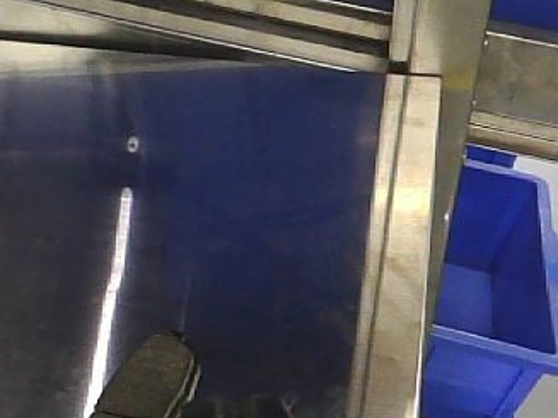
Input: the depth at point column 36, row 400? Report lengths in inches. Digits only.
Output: 15.5
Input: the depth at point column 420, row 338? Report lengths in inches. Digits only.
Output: 17.1
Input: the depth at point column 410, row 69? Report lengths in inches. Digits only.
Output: 24.9
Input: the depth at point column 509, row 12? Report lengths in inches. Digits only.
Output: 27.3
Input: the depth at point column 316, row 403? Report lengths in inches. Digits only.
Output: 15.7
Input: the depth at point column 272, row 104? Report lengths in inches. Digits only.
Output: 23.6
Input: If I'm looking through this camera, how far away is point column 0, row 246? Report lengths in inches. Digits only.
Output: 18.9
